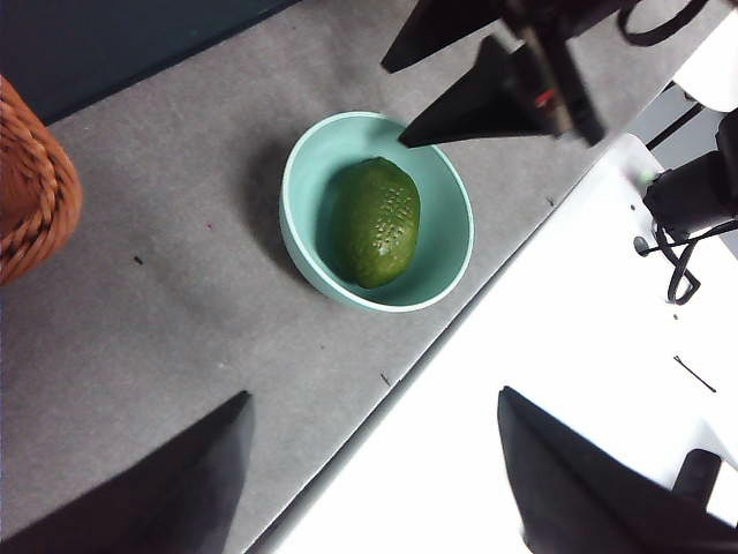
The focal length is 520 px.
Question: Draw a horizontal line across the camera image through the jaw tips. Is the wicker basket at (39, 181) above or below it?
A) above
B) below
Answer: A) above

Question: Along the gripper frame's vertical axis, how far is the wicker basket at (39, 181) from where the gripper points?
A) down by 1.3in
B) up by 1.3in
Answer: B) up by 1.3in

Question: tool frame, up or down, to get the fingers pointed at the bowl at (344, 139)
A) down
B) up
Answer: B) up

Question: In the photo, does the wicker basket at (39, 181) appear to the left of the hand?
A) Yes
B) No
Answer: A) Yes

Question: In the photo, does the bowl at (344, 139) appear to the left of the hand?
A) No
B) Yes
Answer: B) Yes

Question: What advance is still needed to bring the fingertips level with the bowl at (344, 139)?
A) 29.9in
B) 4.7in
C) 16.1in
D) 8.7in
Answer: D) 8.7in

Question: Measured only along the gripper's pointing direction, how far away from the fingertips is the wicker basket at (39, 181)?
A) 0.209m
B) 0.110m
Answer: B) 0.110m

